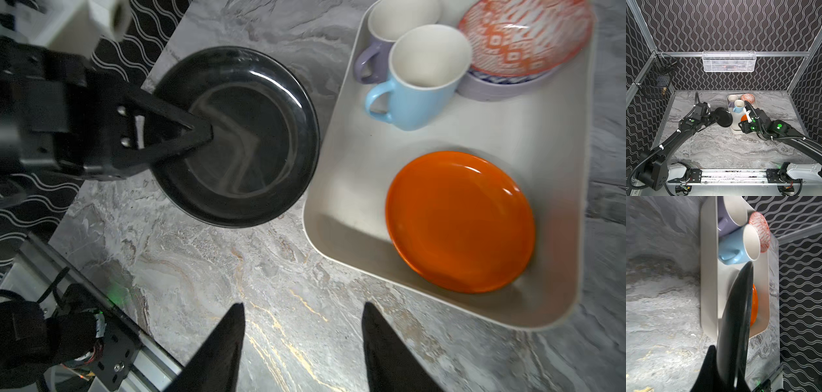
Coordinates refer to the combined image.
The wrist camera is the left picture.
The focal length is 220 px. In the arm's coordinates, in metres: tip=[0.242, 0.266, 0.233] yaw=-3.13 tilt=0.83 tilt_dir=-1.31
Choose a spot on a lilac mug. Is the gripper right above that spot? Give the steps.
Lilac mug: at (383, 47)
Where the gripper would land: (342, 284)
Error right in the image ≈ 0.079 m
Error up in the image ≈ 0.277 m
Image right, in the arm's axes = (cos(yaw), sin(yaw)) = (cos(-3.13), sin(-3.13)) = (-1.000, -0.012)
Image up, in the arm's axes = (-sin(yaw), cos(yaw)) = (0.012, -1.000)
Move = error right · image right + error up · image up = 0.079 · (-1.000, -0.012) + 0.277 · (0.012, -1.000) = (-0.076, -0.278) m
New position = tip + move = (0.242, 0.266) + (-0.076, -0.278) = (0.166, -0.012) m
Length of the move = √((-0.076)² + (-0.278)²) = 0.288 m
Lined up (within 0.02 m)? 0.288 ≥ 0.02, so no
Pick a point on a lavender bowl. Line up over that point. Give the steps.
Lavender bowl: at (501, 88)
Where the gripper would land: (342, 284)
Error right in the image ≈ 0.203 m
Error up in the image ≈ 0.204 m
Image right, in the arm's axes = (cos(yaw), sin(yaw)) = (cos(-3.13), sin(-3.13)) = (-1.000, -0.012)
Image up, in the arm's axes = (-sin(yaw), cos(yaw)) = (0.012, -1.000)
Move = error right · image right + error up · image up = 0.203 · (-1.000, -0.012) + 0.204 · (0.012, -1.000) = (-0.201, -0.206) m
New position = tip + move = (0.242, 0.266) + (-0.201, -0.206) = (0.041, 0.060) m
Length of the move = √((-0.201)² + (-0.206)²) = 0.288 m
Lined up already (within 0.02 m)? 0.288 ≥ 0.02, so no
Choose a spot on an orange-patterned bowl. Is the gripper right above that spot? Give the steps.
Orange-patterned bowl: at (525, 34)
Where the gripper would land: (342, 284)
Error right in the image ≈ 0.243 m
Error up in the image ≈ 0.269 m
Image right, in the arm's axes = (cos(yaw), sin(yaw)) = (cos(-3.13), sin(-3.13)) = (-1.000, -0.012)
Image up, in the arm's axes = (-sin(yaw), cos(yaw)) = (0.012, -1.000)
Move = error right · image right + error up · image up = 0.243 · (-1.000, -0.012) + 0.269 · (0.012, -1.000) = (-0.240, -0.272) m
New position = tip + move = (0.242, 0.266) + (-0.240, -0.272) = (0.002, -0.006) m
Length of the move = √((-0.240)² + (-0.272)²) = 0.363 m
Lined up (within 0.02 m)? 0.363 ≥ 0.02, so no
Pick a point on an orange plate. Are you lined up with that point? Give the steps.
Orange plate: at (461, 220)
Where the gripper would land: (342, 284)
Error right in the image ≈ 0.148 m
Error up in the image ≈ 0.069 m
Image right, in the arm's axes = (cos(yaw), sin(yaw)) = (cos(-3.13), sin(-3.13)) = (-1.000, -0.012)
Image up, in the arm's axes = (-sin(yaw), cos(yaw)) = (0.012, -1.000)
Move = error right · image right + error up · image up = 0.148 · (-1.000, -0.012) + 0.069 · (0.012, -1.000) = (-0.147, -0.071) m
New position = tip + move = (0.242, 0.266) + (-0.147, -0.071) = (0.095, 0.195) m
Length of the move = √((-0.147)² + (-0.071)²) = 0.163 m
Lined up (within 0.02 m)? 0.163 ≥ 0.02, so no
